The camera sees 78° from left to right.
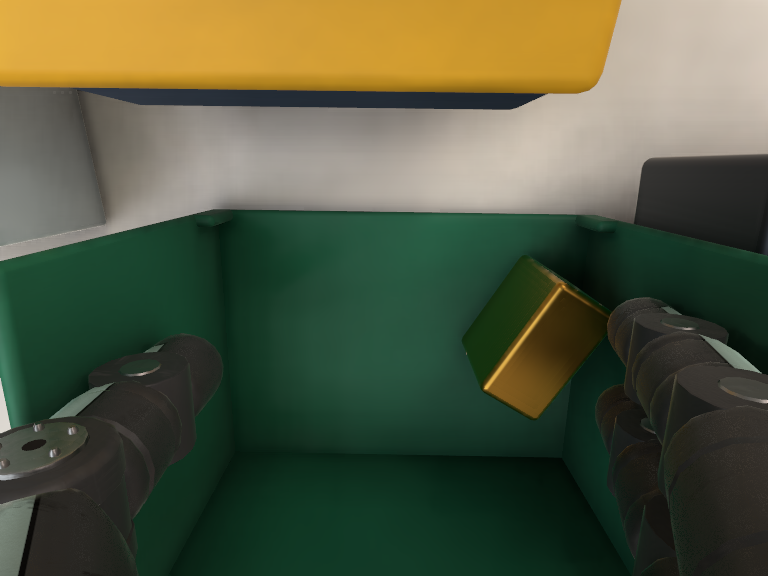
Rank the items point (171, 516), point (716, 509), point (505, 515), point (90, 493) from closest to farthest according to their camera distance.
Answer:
point (716, 509) → point (90, 493) → point (171, 516) → point (505, 515)

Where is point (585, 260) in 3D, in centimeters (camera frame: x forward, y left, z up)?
(21.9, -9.3, 1.3)

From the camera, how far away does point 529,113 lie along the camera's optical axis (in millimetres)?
208

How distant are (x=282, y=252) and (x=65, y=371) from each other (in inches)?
4.53

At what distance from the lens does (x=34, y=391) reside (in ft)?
0.34

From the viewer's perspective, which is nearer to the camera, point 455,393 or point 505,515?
point 505,515

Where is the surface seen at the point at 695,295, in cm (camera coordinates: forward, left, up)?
(14.0, -9.3, -0.2)

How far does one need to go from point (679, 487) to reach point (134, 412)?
107mm

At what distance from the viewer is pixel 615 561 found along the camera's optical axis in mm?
180

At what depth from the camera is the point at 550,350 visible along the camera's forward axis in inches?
6.89

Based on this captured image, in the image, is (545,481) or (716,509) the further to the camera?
(545,481)

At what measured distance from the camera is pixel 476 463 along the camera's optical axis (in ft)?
0.78

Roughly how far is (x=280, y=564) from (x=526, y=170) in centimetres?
19.2

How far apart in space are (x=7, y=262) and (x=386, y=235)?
5.67 inches

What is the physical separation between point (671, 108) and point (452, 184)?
0.328 ft

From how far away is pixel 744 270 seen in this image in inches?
4.78

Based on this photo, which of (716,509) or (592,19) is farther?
(592,19)

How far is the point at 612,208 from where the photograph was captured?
21.8 cm

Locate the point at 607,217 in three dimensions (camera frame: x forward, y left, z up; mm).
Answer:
(219, -104, 33)

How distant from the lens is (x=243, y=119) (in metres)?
0.21

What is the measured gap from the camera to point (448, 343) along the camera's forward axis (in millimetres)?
230

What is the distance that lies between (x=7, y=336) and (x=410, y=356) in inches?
6.44

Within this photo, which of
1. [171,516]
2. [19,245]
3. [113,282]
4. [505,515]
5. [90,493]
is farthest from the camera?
[19,245]
